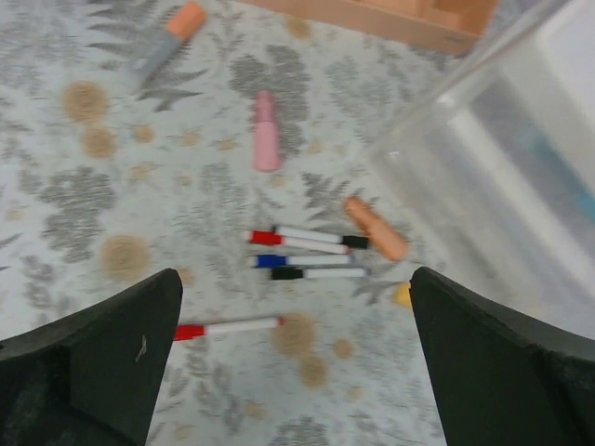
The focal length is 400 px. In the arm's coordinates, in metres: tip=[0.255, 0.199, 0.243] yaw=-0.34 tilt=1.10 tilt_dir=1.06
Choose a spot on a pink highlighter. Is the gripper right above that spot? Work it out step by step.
Pink highlighter: pixel (268, 163)
Where the gripper would land: (218, 295)
Gap right in the image ≈ 0.043 m
Gap up in the image ≈ 0.129 m
Image right, in the arm's axes = (cos(yaw), sin(yaw)) = (cos(-0.34), sin(-0.34)) = (0.943, -0.333)
Image up, in the arm's axes = (-sin(yaw), cos(yaw)) = (0.333, 0.943)
Move = gap right · image right + gap up · image up = 0.043 · (0.943, -0.333) + 0.129 · (0.333, 0.943) = (0.084, 0.107) m
New position = tip + move = (0.255, 0.199) + (0.084, 0.107) = (0.339, 0.306) m
Length of the move = √(0.084² + 0.107²) = 0.136 m
Lined up (within 0.02 m)? 0.136 ≥ 0.02, so no
